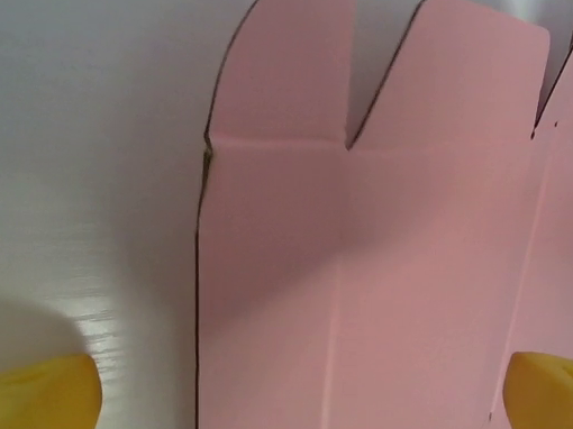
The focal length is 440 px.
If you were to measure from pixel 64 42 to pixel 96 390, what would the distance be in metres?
0.070

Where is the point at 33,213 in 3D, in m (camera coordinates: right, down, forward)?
(-0.047, 0.000, 0.083)

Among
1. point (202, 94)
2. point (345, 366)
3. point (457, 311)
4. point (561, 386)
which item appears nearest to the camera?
point (561, 386)

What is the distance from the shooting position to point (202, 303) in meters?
0.107

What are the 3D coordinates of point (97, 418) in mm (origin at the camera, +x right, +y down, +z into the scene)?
(-41, 44, 95)

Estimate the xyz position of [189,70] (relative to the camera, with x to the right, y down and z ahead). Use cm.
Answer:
(-2.0, -3.0, 9.1)

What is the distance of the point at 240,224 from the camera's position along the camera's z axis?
0.107 meters

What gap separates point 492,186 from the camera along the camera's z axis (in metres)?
0.173

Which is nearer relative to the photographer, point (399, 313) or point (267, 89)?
point (267, 89)

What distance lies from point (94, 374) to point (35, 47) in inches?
2.55

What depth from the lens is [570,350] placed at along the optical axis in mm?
255

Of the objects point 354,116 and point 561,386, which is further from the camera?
point 354,116

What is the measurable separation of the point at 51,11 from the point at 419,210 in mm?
119

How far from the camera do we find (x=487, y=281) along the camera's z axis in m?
0.189

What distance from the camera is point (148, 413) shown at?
0.357 feet

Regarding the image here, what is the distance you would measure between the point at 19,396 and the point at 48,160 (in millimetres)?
41

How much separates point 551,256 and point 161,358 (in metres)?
0.198

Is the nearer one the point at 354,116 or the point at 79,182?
the point at 79,182

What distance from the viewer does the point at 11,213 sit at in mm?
81

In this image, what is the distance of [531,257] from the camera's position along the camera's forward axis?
0.207 m

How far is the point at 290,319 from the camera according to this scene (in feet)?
0.417

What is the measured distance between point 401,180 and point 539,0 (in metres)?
0.087

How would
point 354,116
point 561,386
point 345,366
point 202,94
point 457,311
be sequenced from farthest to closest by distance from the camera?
point 457,311
point 345,366
point 354,116
point 202,94
point 561,386
